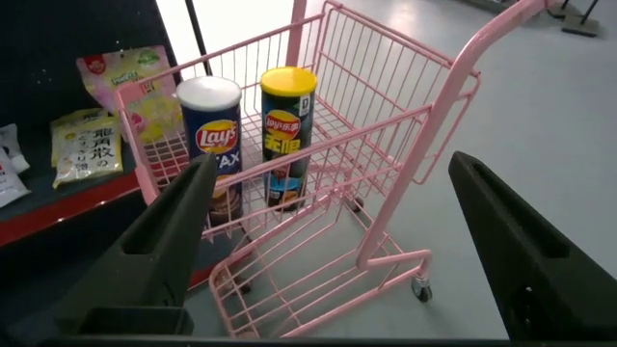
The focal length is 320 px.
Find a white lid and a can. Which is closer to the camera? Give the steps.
White lid: at (208, 93), depth ≈ 32.2 cm
Can: at (287, 82), depth ≈ 35.5 cm
Comparison: 32.2 < 35.5
Closer to the camera: white lid
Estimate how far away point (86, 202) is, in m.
0.655
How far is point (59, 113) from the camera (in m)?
0.792
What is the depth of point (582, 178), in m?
1.423
